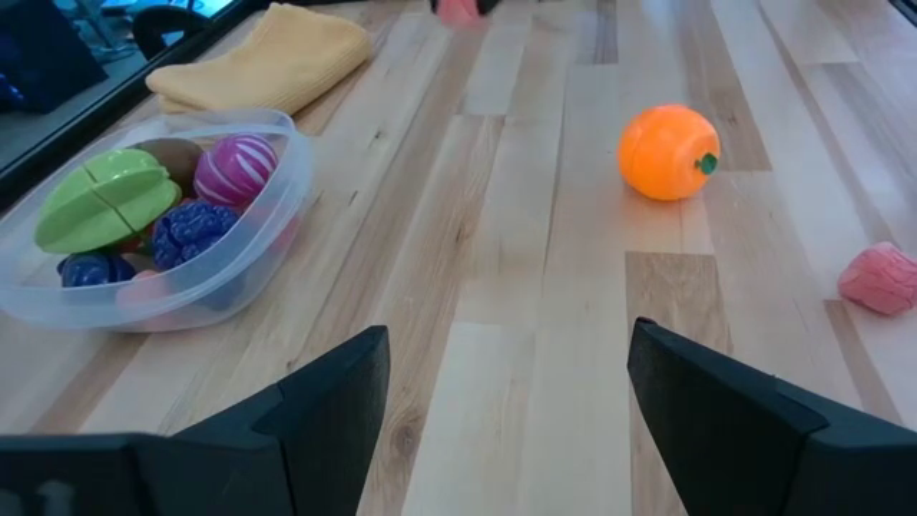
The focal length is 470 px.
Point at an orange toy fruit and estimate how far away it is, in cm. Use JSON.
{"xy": [669, 141], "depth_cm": 25.9}
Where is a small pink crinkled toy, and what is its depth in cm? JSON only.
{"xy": [877, 284], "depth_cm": 20.9}
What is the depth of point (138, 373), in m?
0.255
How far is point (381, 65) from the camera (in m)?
0.484
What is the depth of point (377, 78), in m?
0.464
